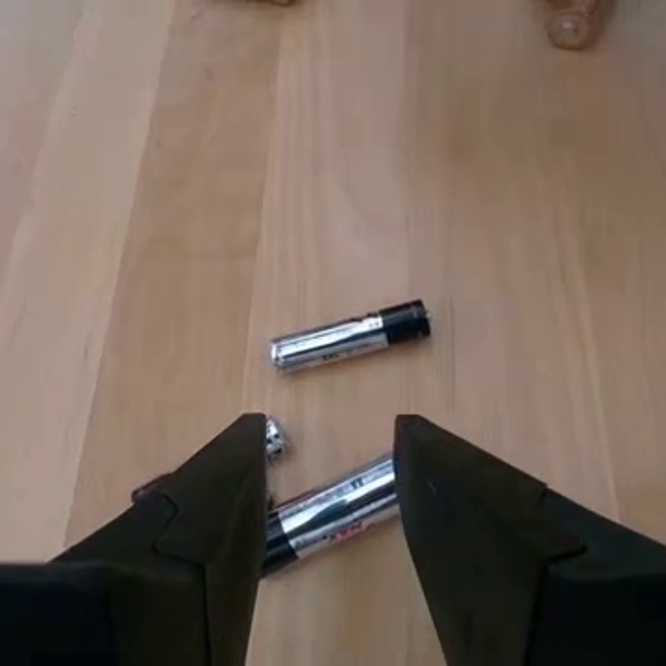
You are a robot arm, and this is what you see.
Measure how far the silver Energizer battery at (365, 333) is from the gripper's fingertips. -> 54 millimeters
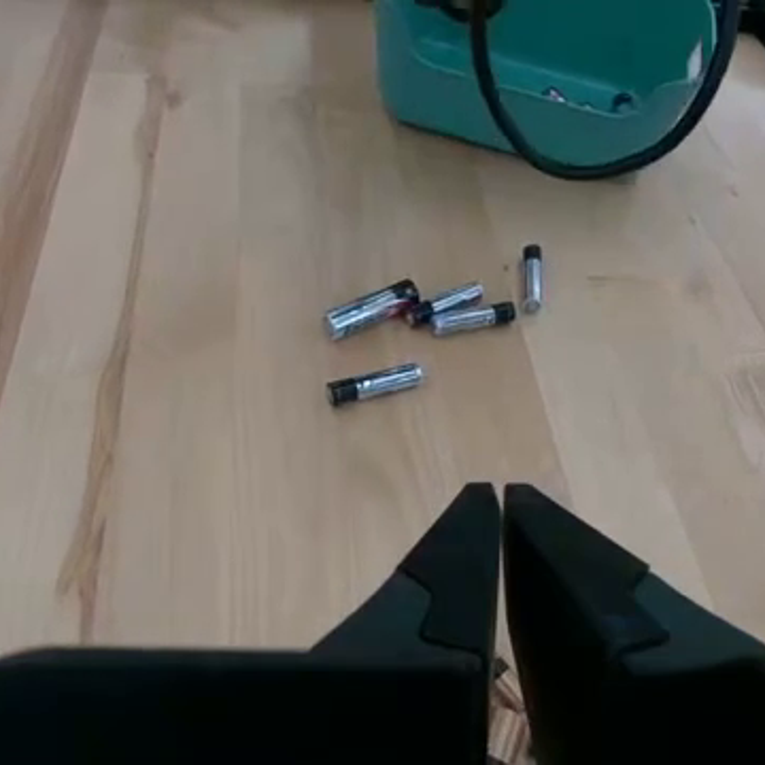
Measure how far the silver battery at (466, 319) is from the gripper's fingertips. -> 238 millimeters
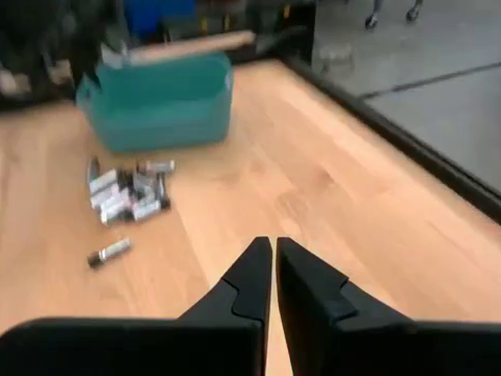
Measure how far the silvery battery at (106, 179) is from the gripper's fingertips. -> 356 millimeters
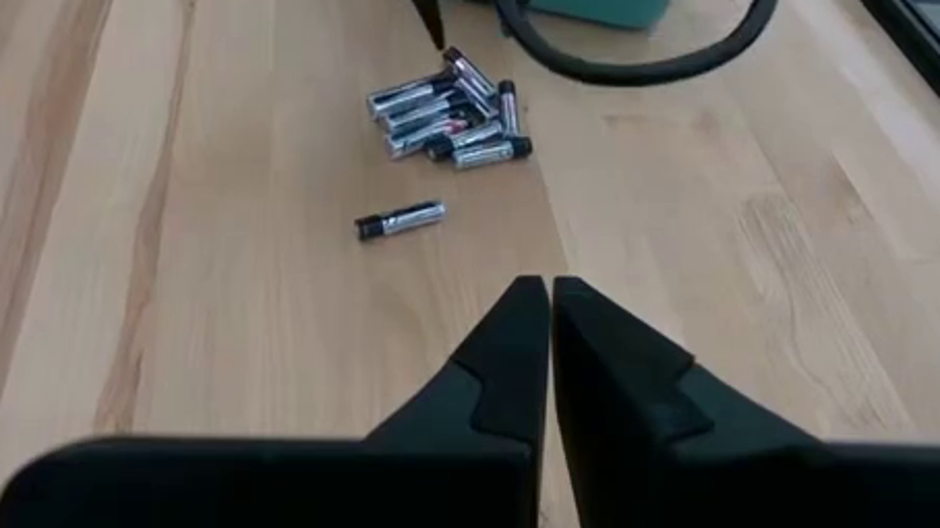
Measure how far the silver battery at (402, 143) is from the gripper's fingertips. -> 248 millimeters
